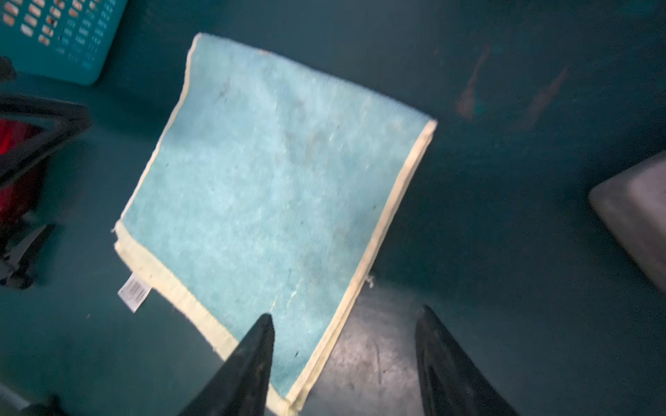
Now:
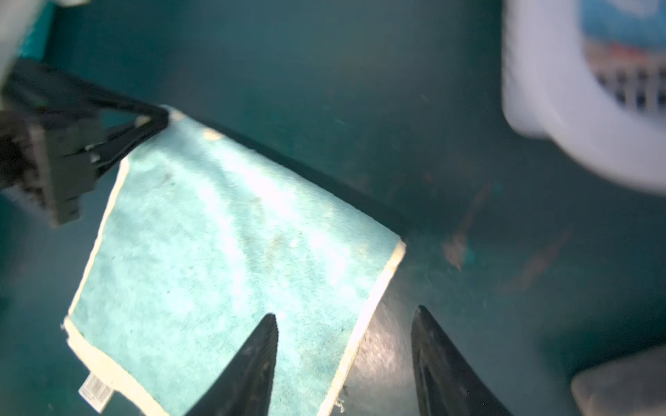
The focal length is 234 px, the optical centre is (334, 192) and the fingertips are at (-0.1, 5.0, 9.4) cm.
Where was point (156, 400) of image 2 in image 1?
[190, 291]
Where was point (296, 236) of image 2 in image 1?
[334, 131]
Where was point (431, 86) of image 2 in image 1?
out of view
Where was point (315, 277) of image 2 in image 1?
[349, 164]
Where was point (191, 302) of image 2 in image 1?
[232, 197]
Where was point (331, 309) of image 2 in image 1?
[364, 191]
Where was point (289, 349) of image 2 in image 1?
[322, 230]
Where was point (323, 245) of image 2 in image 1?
[358, 135]
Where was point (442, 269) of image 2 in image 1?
[455, 122]
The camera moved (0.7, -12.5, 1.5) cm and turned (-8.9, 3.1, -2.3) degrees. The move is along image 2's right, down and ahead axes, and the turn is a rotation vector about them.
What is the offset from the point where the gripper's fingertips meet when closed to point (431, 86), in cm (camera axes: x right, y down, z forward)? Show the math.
Match in image 1: out of view, so can't triangulate
Depth ≈ 16.4 cm
Right of the camera ≈ 6.8 cm
Down from the camera ≈ -6.9 cm
Offset = (right, down, depth) − fingertips = (6.8, -6.9, 16.4) − (-0.1, 5.0, 9.4) = (6.9, -11.9, 7.0) cm
Between the fingers? no
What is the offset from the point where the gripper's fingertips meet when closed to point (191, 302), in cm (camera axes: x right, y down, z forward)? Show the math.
Match in image 1: (232, 197)
Lens distortion: small
Corrected for the turn = (232, 197) rotated by (8.9, -3.1, 2.3) degrees = (216, 156)
Parallax in y = 156 − 302 = -146 px
Pixels from centre = 156 − 192 = -36 px
Depth = (focal length × move down − pixels from centre × move ahead) ÷ parallax = (234 × (-12.5) − (-36) × 1.5) ÷ (-146) = (-2925 − (-54)) ÷ (-146) = -2871 ÷ (-146) = 19.7 cm
Right of the camera ≈ -12.1 cm
Down from the camera ≈ 8.8 cm
Offset = (right, down, depth) − fingertips = (-12.1, 8.8, 19.7) − (-0.1, 5.0, 9.4) = (-12.0, 3.8, 10.3) cm
Between the fingers? no
